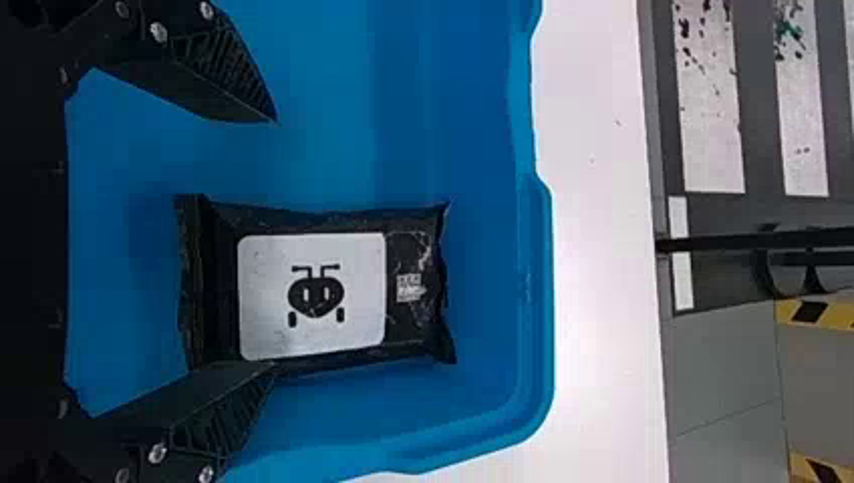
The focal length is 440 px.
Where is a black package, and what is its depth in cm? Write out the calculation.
Pixel: (311, 349)
Endpoints: (182, 284), (444, 284)
Span in the image = 444 - 182 = 262 px
Actual span ≈ 12.1 cm
Depth = focal length · actual span / span in the image = 440 · 12.1 / 262 = 20.3 cm
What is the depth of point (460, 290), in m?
0.241
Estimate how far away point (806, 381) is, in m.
1.817
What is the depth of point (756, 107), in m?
1.920
